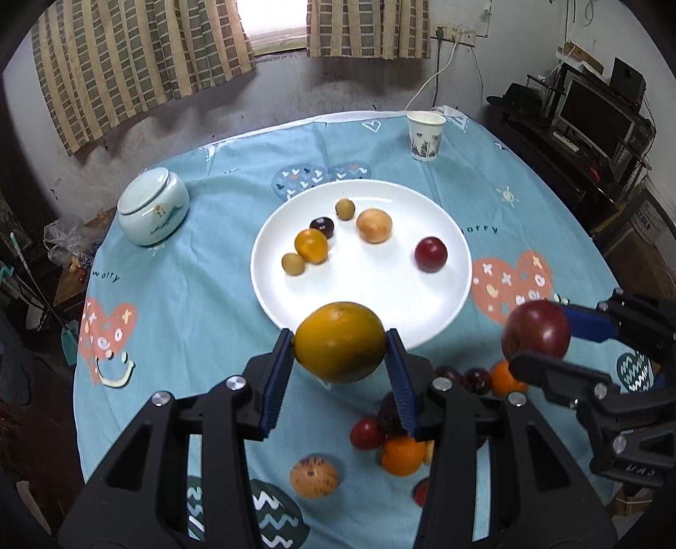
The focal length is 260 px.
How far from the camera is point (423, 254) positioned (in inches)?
11.04

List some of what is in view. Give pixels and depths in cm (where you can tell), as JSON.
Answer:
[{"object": "window", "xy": [277, 31]}, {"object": "white plate", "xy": [439, 320], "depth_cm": 24.2}]

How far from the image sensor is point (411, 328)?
0.255 meters

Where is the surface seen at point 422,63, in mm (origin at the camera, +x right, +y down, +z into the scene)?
(360, -869, 806)

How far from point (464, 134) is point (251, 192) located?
47.8 centimetres

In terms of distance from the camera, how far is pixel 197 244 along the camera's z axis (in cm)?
34.4

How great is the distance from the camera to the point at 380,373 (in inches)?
9.40

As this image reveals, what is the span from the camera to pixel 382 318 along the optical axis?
270mm

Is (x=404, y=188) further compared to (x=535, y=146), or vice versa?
(x=535, y=146)

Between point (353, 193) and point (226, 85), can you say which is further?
point (226, 85)

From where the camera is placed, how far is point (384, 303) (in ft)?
0.920

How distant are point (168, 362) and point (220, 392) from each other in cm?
25.0

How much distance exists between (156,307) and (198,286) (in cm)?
7.1

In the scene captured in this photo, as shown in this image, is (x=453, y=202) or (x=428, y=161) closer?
(x=453, y=202)

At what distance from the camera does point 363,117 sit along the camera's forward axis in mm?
528

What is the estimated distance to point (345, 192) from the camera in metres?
0.362

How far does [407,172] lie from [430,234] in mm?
151

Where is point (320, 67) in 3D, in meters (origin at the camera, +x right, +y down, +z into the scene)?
(-0.064, -0.768, 0.776)
